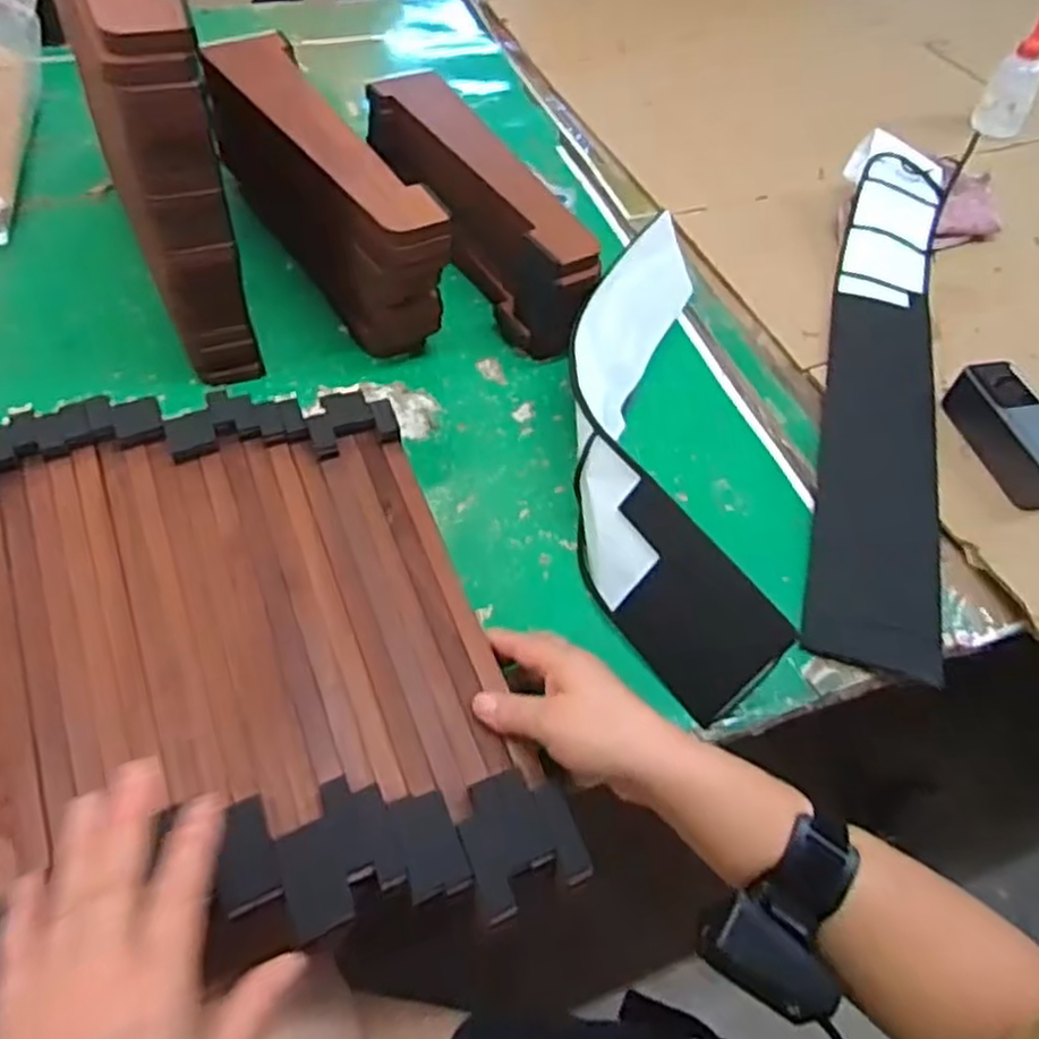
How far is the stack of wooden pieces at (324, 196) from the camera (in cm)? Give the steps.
Edges: (214, 43), (439, 329)
Physical span ≈ 33.9 cm
Span in pixels = √((439 − 214)² + (329 − 43)²) = 364 px
Focal length ≈ 830 px
Depth = focal length × physical span ÷ span in pixels = 830 × 33.9 ÷ 364 = 77.3 cm
